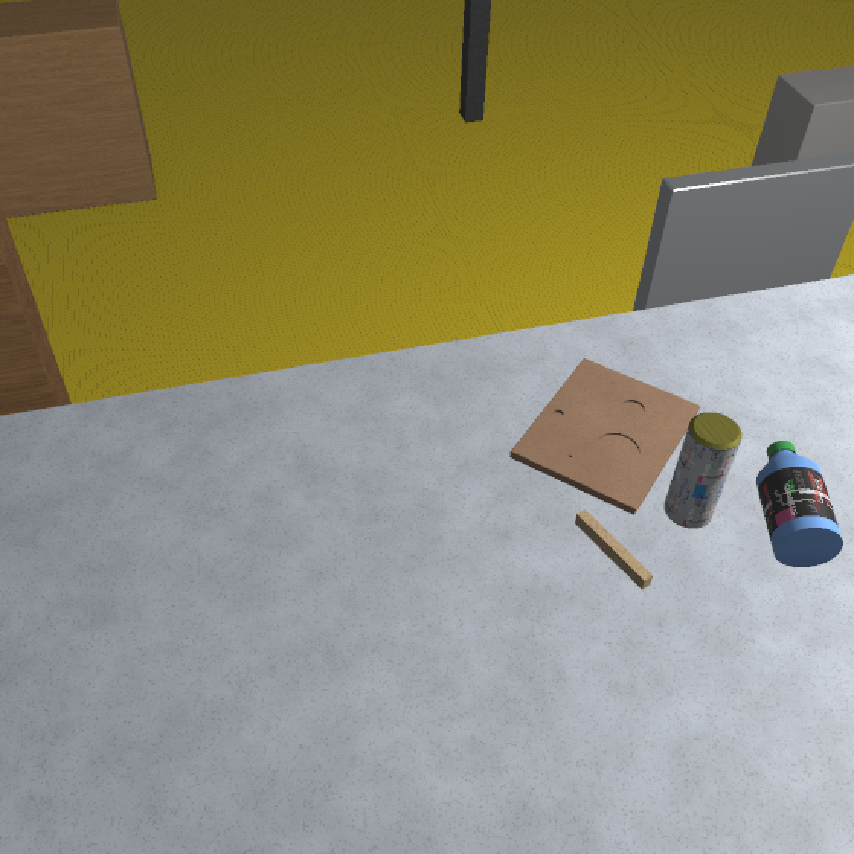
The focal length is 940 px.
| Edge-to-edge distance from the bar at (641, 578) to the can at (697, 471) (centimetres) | 7.6 centimeters |
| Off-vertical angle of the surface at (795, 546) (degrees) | 0 degrees |
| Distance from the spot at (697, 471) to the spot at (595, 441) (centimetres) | 16.4 centimeters |
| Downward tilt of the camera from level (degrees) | 46 degrees |
